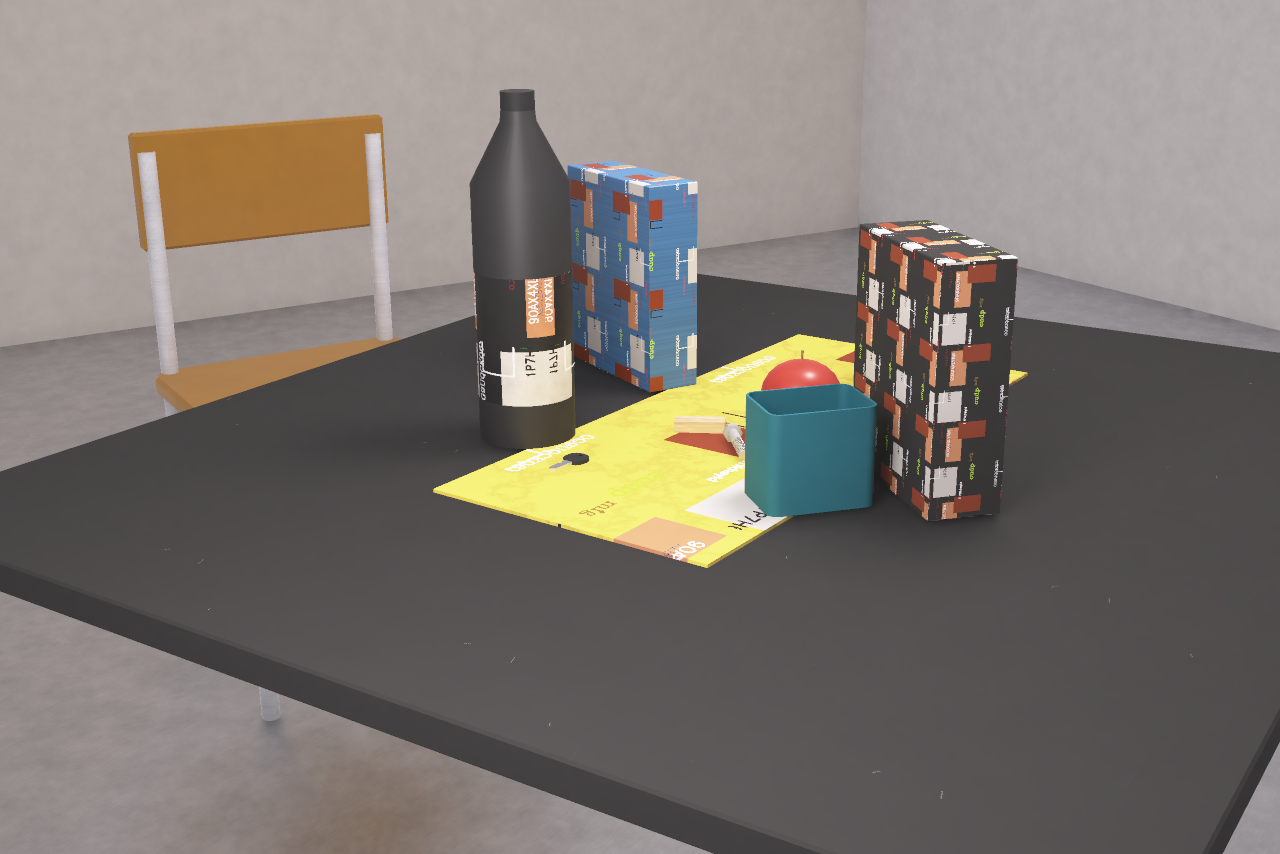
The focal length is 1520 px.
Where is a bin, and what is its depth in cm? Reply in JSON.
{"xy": [809, 449], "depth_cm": 119.6}
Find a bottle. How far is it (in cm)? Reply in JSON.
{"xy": [523, 284], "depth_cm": 131.9}
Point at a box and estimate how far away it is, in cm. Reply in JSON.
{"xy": [635, 273], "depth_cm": 150.9}
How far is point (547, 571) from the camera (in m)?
1.12
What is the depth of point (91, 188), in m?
4.43
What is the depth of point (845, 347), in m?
1.68
